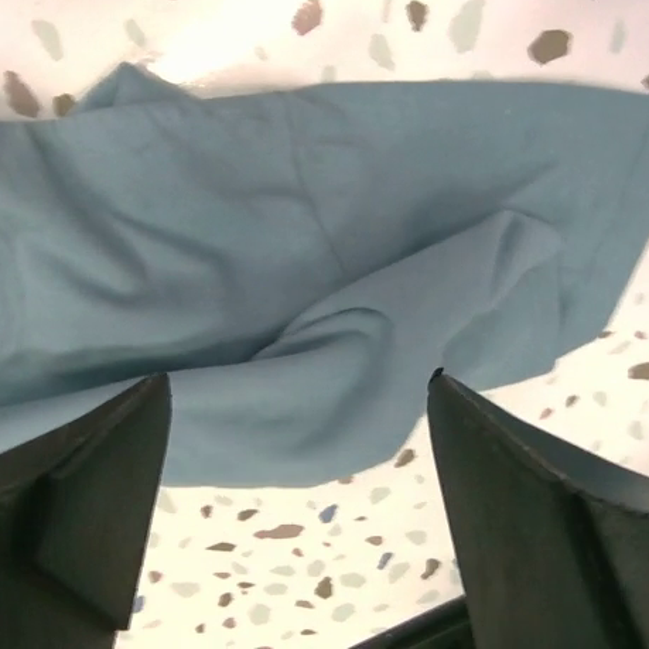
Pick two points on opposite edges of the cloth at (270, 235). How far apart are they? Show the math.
Real size ≈ 20.1 cm
Edge pixels: (267, 94), (277, 486)
Size in pixels = √((277 − 267)² + (486 − 94)²) = 392 px
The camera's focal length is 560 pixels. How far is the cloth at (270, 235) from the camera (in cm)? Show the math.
Depth = focal length × real size / size in pixels = 560 × 20.1 / 392 = 28.7 cm
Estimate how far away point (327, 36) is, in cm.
24.7
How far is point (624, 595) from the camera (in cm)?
6.0
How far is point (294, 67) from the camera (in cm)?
25.1
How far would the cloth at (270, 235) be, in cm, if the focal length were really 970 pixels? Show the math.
Depth = focal length × real size / size in pixels = 970 × 20.1 / 392 = 49.7 cm
